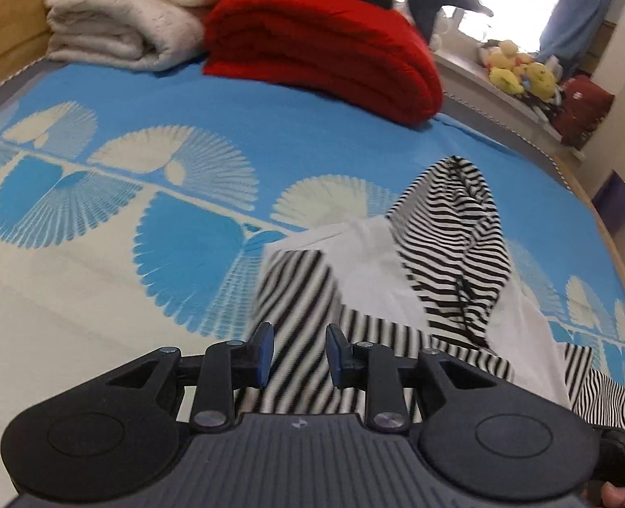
| the spot at (283, 48) z distance from camera (centimetres) | 54.8 |
| depth order the spot at (439, 401) vs the spot at (307, 108) - farther | spot at (307, 108) |
| nearer to lens (the spot at (224, 430) / the spot at (120, 65)) | spot at (224, 430) |
